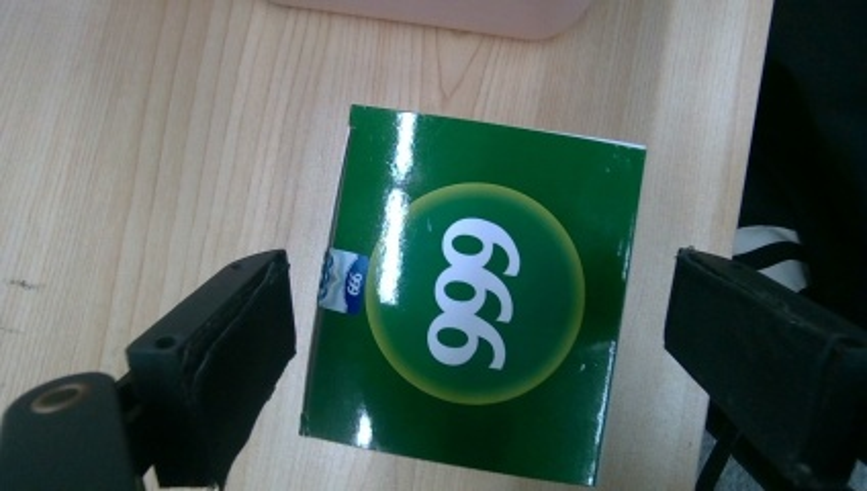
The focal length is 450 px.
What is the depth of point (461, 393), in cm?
11.1
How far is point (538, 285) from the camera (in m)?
0.111
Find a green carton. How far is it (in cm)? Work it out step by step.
Location: (477, 266)
Edges: (447, 460), (497, 126)
Span in pixels = √((497 − 447)² + (460 − 126)²) = 338 px
Actual span ≈ 8.5 cm
Distance from the camera = focal length × actual span ÷ span in pixels = 450 × 8.5 ÷ 338 = 11.3 cm
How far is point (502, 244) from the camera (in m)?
0.112
